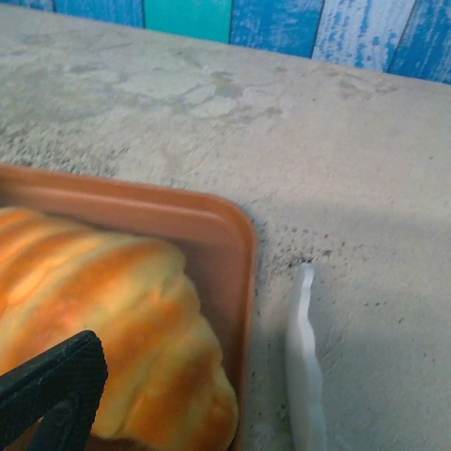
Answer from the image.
### What distance along the pointing axis separates the jaws from the croissant near 98,301?
2.8 cm

### How far away from the fingertips is the thin white strip near 305,362?
5.5 cm

### Which way must you shift to be aligned with the croissant near 98,301: left or right?
Left

